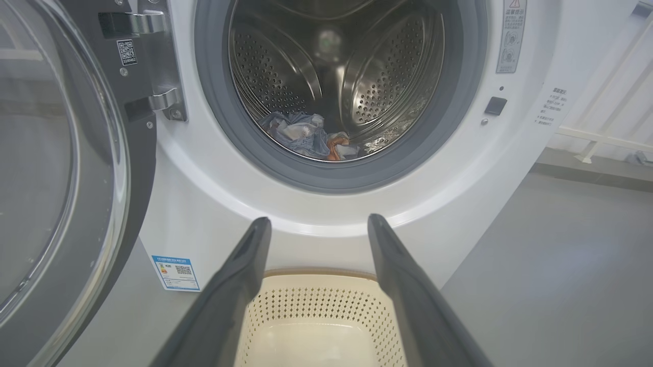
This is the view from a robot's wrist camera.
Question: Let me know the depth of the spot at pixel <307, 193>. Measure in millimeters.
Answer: It's roughly 379 millimeters from the lens.

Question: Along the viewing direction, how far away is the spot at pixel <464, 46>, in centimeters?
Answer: It's 26.5 centimeters away.

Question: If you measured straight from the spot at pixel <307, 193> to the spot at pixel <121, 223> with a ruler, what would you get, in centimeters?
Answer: That's roughly 24.5 centimeters.

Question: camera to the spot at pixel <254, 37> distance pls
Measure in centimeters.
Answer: About 52.2 centimeters.

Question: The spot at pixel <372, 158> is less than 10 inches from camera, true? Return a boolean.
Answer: False

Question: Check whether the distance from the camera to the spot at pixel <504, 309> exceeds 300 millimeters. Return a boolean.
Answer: True

